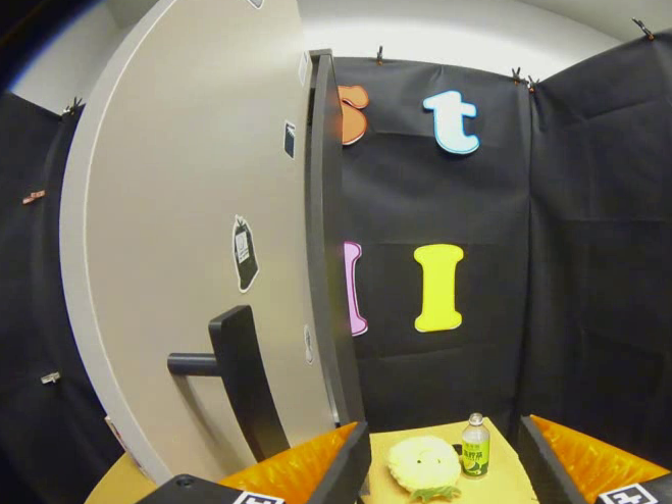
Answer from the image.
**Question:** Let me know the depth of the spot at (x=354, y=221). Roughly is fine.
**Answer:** 995 mm

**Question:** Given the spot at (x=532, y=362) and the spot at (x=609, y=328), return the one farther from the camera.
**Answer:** the spot at (x=532, y=362)

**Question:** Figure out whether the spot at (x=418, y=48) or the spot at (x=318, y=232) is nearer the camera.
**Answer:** the spot at (x=318, y=232)

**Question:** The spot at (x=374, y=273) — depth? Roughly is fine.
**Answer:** 1004 mm

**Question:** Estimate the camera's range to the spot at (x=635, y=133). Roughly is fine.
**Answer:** 524 mm

